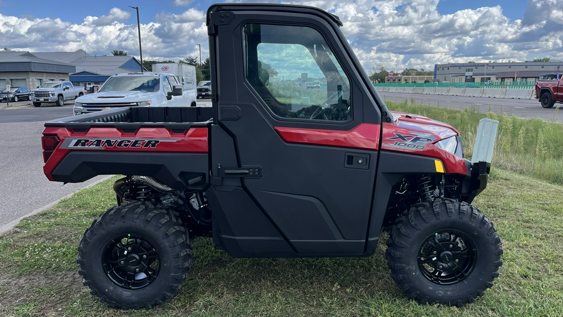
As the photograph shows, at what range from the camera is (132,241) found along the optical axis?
127 inches

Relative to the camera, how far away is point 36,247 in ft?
14.1

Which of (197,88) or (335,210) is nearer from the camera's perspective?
(335,210)

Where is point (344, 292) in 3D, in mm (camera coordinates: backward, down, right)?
(-3475, 1140, 537)

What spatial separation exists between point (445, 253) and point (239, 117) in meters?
1.91

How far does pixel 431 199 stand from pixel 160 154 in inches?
84.5

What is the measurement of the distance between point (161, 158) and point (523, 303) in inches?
120

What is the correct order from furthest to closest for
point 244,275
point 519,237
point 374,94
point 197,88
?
1. point 197,88
2. point 519,237
3. point 244,275
4. point 374,94

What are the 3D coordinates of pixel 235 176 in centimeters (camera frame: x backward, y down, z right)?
(-297, 13, -34)

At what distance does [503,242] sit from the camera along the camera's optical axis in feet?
14.5

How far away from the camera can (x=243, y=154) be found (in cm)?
294

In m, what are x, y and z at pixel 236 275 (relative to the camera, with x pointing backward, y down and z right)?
(-3.76, 1.08, -0.41)

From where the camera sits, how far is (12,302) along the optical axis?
10.9 feet

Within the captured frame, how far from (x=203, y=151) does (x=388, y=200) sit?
1.42 meters

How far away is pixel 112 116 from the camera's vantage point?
4305 mm

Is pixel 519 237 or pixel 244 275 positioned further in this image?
pixel 519 237

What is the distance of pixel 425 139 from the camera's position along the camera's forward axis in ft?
9.92

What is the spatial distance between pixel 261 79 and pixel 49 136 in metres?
1.65

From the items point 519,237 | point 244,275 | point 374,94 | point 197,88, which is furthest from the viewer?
point 197,88

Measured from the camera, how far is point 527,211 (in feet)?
17.6

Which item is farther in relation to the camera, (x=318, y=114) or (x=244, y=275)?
(x=244, y=275)

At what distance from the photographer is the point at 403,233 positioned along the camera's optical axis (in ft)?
10.3

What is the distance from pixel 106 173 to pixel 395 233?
2.28m
